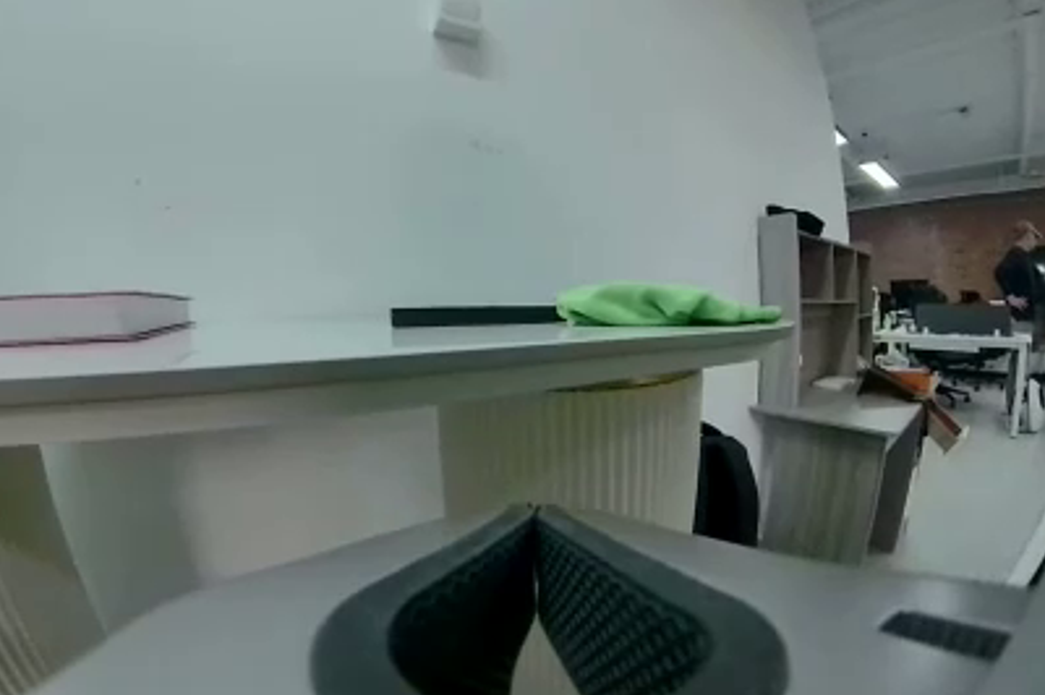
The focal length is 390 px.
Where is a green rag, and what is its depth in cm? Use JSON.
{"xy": [596, 304], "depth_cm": 27.9}
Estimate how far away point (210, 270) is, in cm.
48.1
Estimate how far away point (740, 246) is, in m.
1.050
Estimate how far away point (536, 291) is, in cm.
73.1
